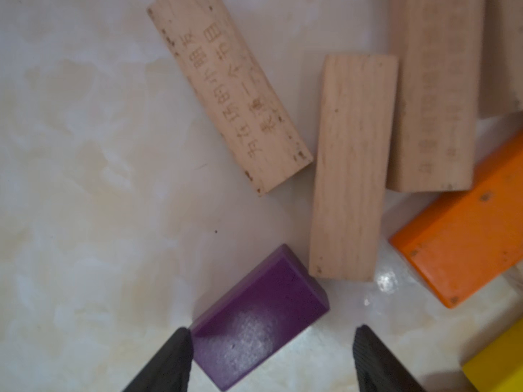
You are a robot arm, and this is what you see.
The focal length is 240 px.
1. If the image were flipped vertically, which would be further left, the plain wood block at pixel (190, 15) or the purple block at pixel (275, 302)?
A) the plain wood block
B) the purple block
A)
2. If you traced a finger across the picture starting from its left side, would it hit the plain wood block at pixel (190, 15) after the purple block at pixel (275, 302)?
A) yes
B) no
B)
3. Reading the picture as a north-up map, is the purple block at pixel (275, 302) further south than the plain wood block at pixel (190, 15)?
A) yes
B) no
A)
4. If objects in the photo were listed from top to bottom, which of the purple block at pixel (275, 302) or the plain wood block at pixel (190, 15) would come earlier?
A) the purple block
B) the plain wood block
B)
